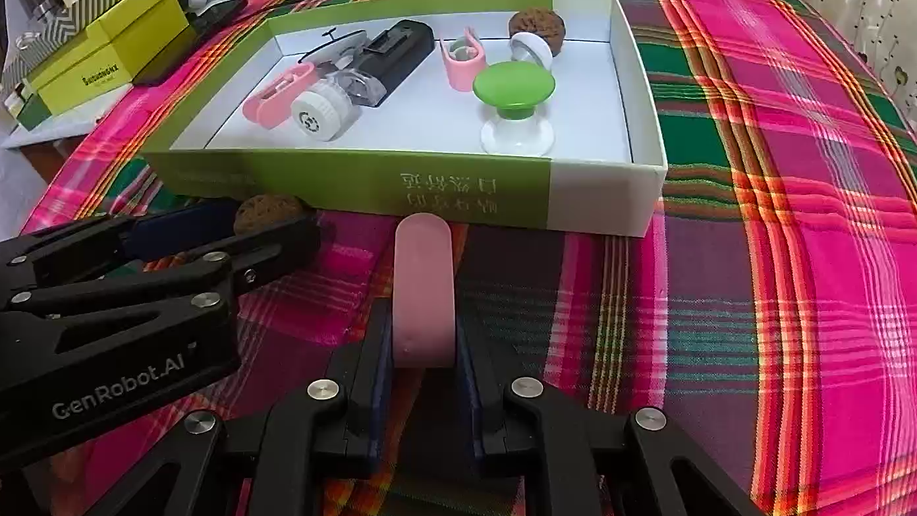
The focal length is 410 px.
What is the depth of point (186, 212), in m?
0.153
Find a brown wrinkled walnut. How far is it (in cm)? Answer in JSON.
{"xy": [540, 20], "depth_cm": 19.3}
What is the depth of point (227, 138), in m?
0.228
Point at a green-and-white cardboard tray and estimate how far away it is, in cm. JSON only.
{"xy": [412, 155], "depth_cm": 13.0}
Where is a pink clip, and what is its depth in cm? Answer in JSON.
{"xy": [463, 59], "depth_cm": 21.0}
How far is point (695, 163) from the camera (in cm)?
14.5
